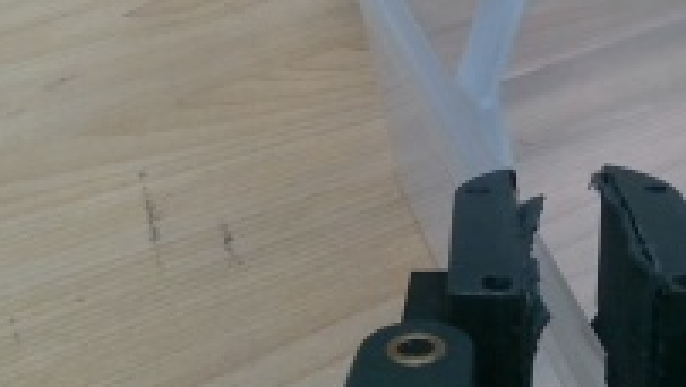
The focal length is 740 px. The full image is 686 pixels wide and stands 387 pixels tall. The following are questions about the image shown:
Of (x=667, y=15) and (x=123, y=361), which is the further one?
(x=667, y=15)

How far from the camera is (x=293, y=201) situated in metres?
0.246

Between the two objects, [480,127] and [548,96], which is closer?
[480,127]

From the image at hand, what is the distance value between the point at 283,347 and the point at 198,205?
0.060 m

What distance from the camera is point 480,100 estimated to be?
11.2 centimetres

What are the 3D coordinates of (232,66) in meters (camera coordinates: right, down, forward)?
(-0.039, -0.047, 0.285)

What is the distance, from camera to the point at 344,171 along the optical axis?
24.9 centimetres

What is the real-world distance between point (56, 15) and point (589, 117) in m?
0.211

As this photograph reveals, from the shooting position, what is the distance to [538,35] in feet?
0.890

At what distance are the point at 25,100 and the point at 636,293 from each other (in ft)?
0.848

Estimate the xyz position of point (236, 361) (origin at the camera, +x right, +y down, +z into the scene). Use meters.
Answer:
(-0.029, 0.047, 0.217)

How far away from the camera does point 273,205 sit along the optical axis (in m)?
0.246

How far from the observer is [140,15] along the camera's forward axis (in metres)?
0.308

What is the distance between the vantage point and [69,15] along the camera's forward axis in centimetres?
31.3

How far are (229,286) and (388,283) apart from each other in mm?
48

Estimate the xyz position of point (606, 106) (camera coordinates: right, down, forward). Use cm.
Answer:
(9.2, -3.0, 24.7)

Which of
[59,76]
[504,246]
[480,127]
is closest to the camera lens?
[504,246]

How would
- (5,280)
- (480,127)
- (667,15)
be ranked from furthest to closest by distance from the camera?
(667,15) > (5,280) > (480,127)

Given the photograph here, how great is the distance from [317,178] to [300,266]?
0.109 feet

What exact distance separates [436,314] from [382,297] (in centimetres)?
13.9

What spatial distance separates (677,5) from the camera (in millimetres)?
270

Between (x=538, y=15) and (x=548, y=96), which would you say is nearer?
(x=548, y=96)

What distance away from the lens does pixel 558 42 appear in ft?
0.878
